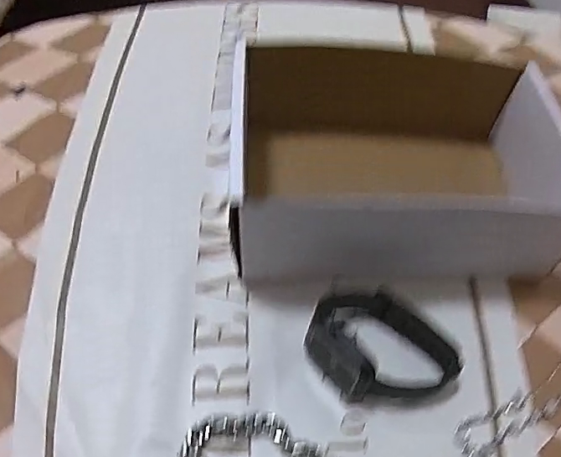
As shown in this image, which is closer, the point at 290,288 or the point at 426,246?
the point at 426,246

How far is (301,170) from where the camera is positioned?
0.31m

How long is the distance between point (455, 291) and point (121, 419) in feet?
0.62

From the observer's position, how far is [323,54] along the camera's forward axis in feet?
0.95

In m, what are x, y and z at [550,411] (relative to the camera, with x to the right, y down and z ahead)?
(0.145, 0.091, 0.235)

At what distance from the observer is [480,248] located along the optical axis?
25.3cm

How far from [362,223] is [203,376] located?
105mm

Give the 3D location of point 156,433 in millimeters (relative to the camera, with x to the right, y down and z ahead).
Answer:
(-60, 93, 224)

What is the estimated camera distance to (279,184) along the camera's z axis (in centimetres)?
30.6

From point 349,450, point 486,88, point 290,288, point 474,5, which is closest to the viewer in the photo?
point 349,450

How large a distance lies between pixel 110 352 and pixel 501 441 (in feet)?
0.67

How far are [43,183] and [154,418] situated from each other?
176 millimetres

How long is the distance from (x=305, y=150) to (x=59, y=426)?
21.4cm

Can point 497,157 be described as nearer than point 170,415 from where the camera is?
No

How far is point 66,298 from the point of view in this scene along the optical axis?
0.867ft

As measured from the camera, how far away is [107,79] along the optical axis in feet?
1.22

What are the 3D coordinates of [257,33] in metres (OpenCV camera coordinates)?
(-0.021, -0.164, 0.406)

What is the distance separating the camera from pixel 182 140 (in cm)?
33.2

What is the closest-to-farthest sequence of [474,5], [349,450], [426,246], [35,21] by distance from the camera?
1. [349,450]
2. [426,246]
3. [35,21]
4. [474,5]

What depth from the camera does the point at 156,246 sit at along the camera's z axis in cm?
28.4

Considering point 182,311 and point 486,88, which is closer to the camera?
point 182,311

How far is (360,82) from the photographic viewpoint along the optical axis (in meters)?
0.31

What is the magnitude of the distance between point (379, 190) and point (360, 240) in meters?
0.08
